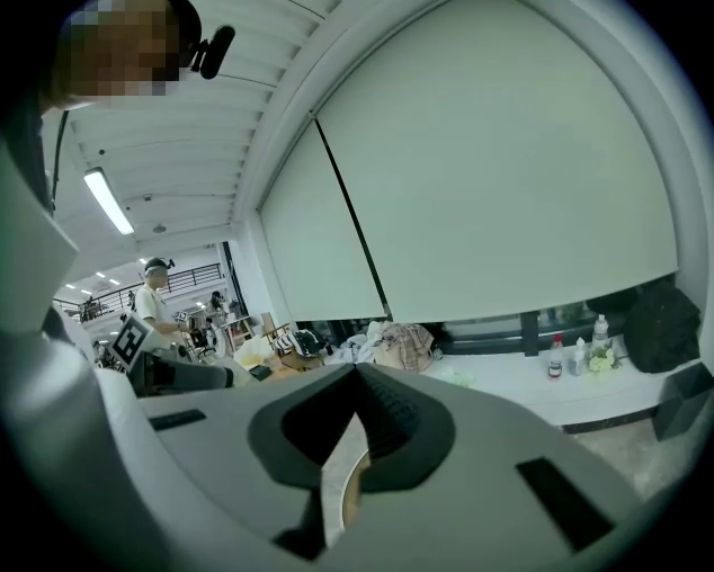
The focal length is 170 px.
- How far into the scene is the surface at (x=321, y=230), counting from the camera? (Unit: centimetres)
- 145.4 cm.
- Could you tell me how far apart the surface at (x=321, y=230) and the surface at (x=409, y=360) really are? (Unit: centimetres)
- 124.1 cm.
- How far does the camera sit from the surface at (x=231, y=337)? (Unit: centimetres)
- 302.8 cm.
- Which of the surface at (x=412, y=322) and the surface at (x=409, y=360) is at the front, depth-wise?
- The surface at (x=409, y=360).
- The surface at (x=318, y=139) nearer to the lens than the surface at (x=399, y=141)?
- Nope.
- Depth of the surface at (x=226, y=180) from the viewer? (Unit: centimetres)
- 180.8 cm.
- Measure the straight-line distance from the surface at (x=231, y=337) to the surface at (x=412, y=322). (Unit: centimetres)
- 366.8 cm.
